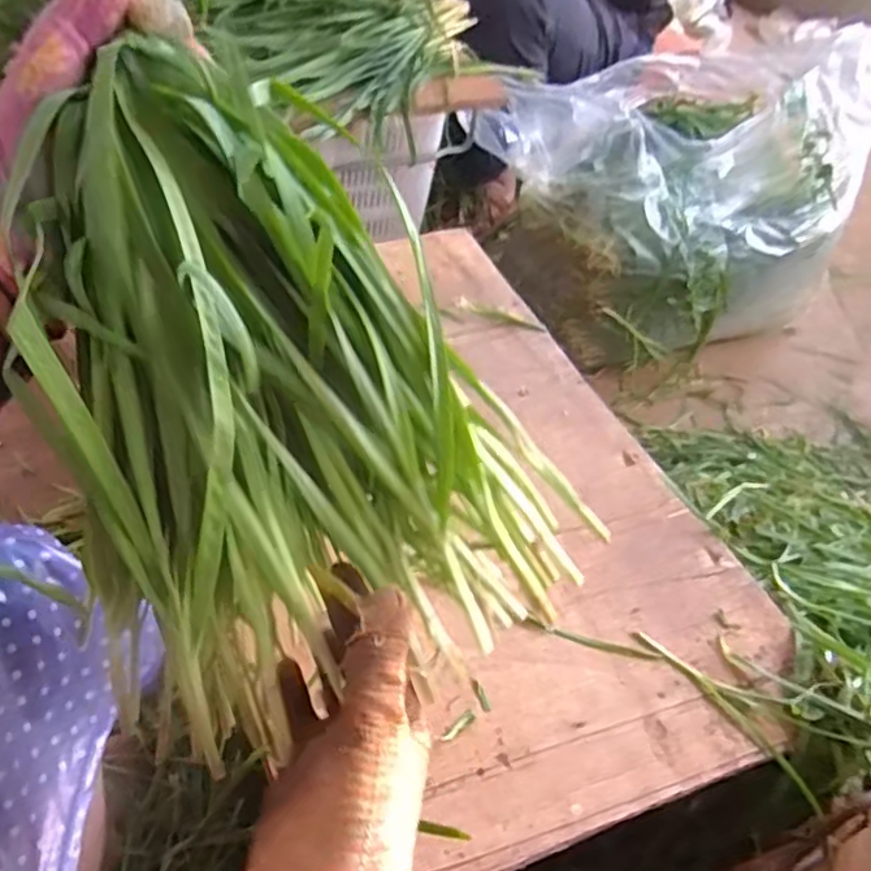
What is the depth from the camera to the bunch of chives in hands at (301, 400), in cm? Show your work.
Edges: (96, 50), (506, 629)
Actual size parallel to the image plane ~ 27.8 cm
Apparent size = sqrt((506 - 96)**2 + (629 - 50)**2) = 709 px
Focal length ~ 740 px
Distance from the camera = focal length * actual size / apparent size = 740 * 27.8 / 709 = 29.0 cm
